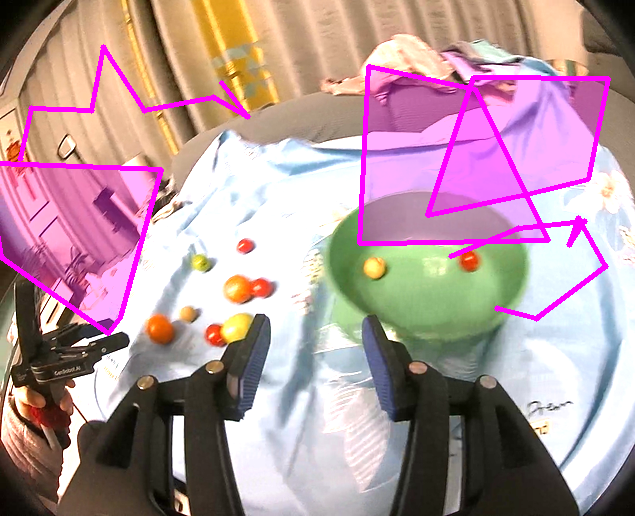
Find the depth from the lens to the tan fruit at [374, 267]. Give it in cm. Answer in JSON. {"estimate_cm": 27.7}
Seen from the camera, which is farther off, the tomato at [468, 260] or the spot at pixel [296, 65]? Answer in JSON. {"estimate": "spot at pixel [296, 65]"}
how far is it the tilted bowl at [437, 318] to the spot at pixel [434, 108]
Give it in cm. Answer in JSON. {"estimate_cm": 53.1}
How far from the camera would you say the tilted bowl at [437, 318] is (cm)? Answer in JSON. {"estimate_cm": 22.9}
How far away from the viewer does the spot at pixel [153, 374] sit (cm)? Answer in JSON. {"estimate_cm": 25.5}
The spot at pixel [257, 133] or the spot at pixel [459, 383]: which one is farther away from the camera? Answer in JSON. {"estimate": "spot at pixel [257, 133]"}
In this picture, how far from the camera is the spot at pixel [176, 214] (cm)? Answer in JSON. {"estimate_cm": 68.9}
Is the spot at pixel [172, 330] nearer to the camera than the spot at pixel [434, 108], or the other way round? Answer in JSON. {"estimate": "spot at pixel [172, 330]"}
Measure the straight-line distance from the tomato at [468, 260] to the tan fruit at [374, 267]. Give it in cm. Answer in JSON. {"estimate_cm": 11.5}
